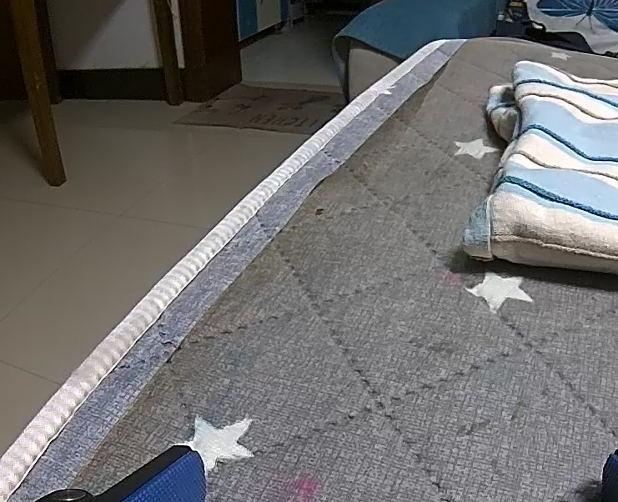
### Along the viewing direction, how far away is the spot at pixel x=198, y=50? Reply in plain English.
It's 2.46 meters away.

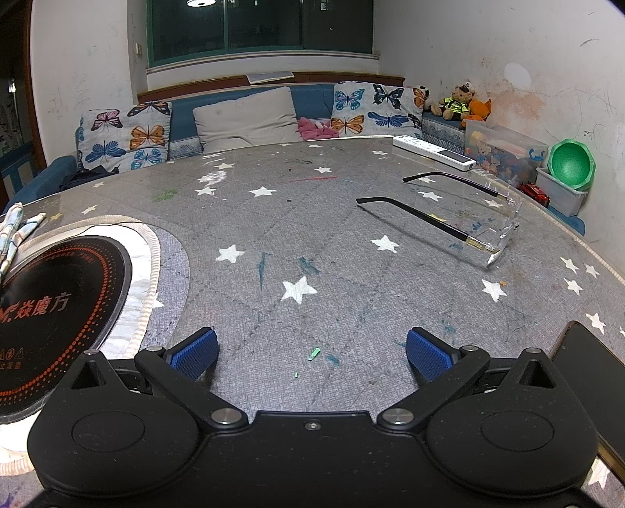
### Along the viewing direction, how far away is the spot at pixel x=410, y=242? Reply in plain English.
It's 0.25 meters away.

